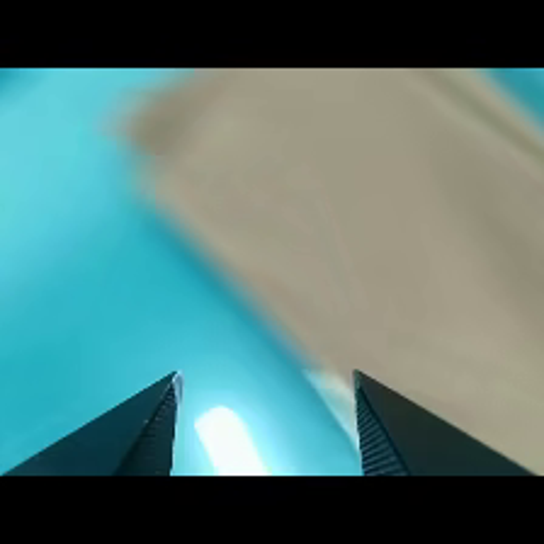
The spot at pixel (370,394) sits 147 mm from the camera.
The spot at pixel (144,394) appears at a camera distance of 150 mm.
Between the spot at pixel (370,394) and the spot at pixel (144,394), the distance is 60 mm.
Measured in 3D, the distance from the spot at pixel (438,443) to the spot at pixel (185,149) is 366 mm.
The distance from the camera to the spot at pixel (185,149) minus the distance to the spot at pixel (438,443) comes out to 324 mm.
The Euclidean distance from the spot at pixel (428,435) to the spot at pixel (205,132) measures 368 mm.
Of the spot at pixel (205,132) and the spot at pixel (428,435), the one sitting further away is the spot at pixel (205,132).
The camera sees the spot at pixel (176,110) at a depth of 446 mm.
